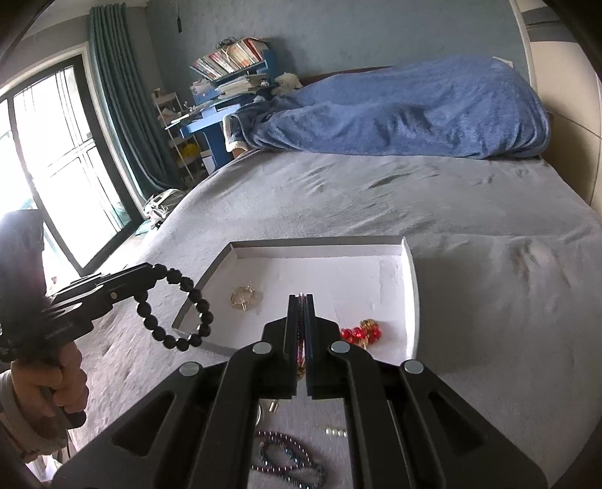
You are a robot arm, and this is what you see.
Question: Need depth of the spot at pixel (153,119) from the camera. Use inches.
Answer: 61.0 in.

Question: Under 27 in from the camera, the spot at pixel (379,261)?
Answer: Yes.

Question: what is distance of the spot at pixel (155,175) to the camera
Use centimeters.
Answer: 169.3 cm.

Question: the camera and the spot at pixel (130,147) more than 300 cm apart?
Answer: No.

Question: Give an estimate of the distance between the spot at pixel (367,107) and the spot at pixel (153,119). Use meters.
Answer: 1.872 m.

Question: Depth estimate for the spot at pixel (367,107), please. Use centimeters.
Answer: 73.7 cm.

